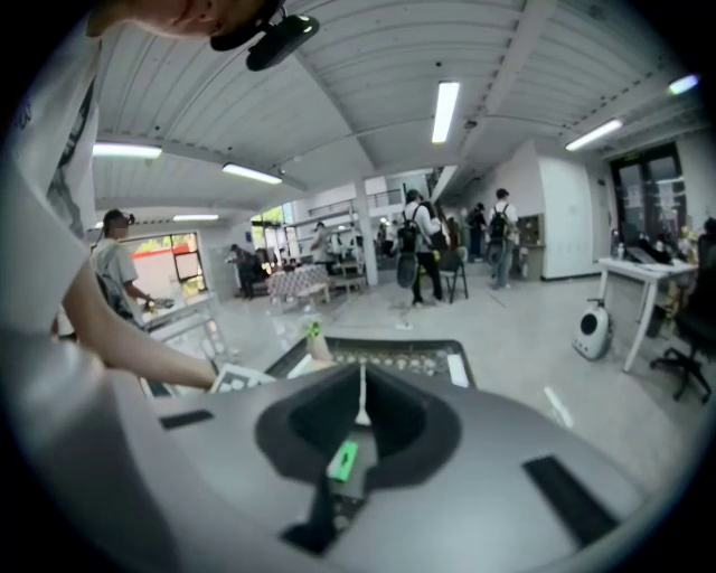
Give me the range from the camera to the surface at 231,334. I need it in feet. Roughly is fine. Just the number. 8
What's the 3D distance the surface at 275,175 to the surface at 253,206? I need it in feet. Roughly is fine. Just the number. 9
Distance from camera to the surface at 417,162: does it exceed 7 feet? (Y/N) Y
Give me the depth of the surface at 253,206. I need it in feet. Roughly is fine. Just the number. 15
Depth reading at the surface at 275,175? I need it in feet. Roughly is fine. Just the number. 9
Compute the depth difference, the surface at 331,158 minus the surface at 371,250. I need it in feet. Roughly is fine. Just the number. -4
